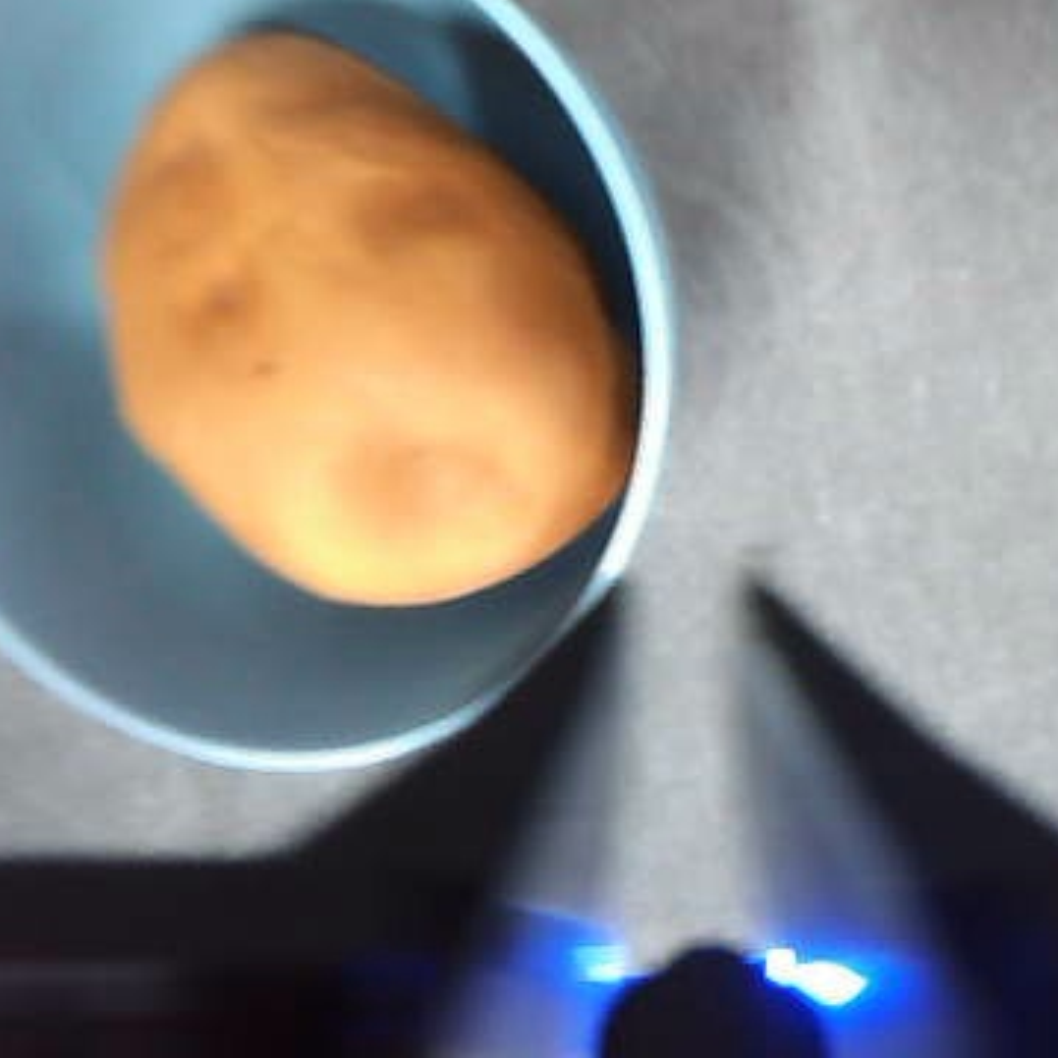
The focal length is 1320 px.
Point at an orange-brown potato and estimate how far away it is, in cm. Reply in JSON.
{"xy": [366, 352], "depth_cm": 16.0}
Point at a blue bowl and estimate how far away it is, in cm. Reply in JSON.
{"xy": [13, 86], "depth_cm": 19.2}
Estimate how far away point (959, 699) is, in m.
0.223
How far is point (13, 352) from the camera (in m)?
0.207
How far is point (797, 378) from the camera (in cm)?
21.8
